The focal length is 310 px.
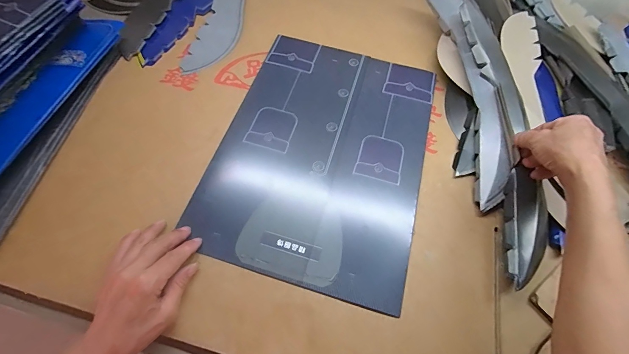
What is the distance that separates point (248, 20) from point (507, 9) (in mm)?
455

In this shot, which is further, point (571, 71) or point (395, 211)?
point (571, 71)

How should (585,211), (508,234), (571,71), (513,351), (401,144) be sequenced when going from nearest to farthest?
(585,211) < (513,351) < (508,234) < (401,144) < (571,71)

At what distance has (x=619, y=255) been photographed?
0.237m

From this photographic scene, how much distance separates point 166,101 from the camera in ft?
1.542

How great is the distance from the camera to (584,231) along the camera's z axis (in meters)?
0.265

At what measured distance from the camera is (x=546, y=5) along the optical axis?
23.11 inches

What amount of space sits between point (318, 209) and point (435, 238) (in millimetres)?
151

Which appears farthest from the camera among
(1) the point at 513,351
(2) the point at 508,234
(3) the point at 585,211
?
(2) the point at 508,234

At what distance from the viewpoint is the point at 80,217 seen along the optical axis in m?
0.381

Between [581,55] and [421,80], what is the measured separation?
28.5 centimetres

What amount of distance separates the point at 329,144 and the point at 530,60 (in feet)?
1.164

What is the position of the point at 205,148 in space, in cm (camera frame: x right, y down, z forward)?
(-15.2, -3.9, 43.3)

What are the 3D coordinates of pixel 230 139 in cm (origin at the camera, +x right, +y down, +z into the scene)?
(-11.9, -5.3, 44.0)

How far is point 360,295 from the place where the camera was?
1.162 ft

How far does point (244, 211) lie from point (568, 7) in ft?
2.322

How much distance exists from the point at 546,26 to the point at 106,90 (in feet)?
2.488

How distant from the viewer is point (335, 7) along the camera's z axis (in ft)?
2.013

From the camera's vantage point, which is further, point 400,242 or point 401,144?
point 401,144

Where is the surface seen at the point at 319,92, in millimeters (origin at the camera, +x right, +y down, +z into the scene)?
(8, -133, 487)

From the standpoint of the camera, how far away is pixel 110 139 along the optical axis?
431 mm

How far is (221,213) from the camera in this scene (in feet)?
1.289

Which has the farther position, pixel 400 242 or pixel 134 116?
pixel 134 116
